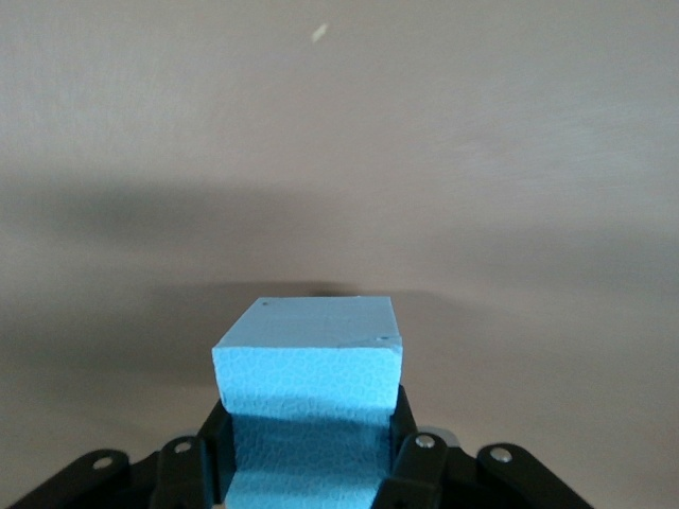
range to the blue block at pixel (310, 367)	0.130 m
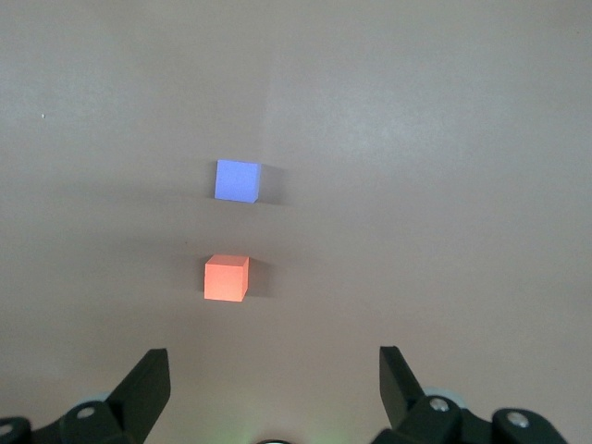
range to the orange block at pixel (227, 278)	0.575 m
